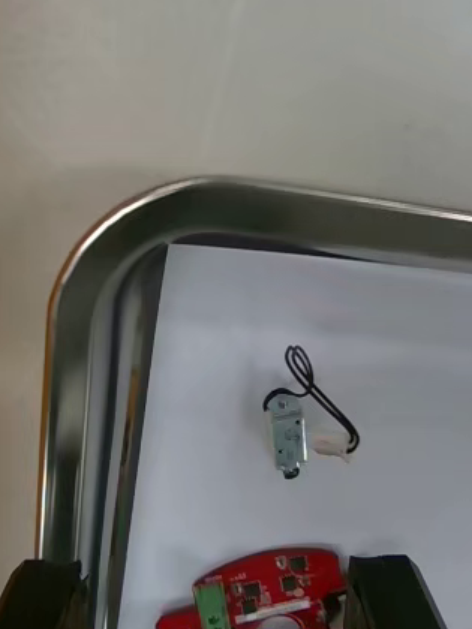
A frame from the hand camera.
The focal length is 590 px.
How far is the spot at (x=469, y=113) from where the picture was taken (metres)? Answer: 0.160
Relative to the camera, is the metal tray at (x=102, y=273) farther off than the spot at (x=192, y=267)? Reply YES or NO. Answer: NO
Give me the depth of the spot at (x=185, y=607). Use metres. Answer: 0.219
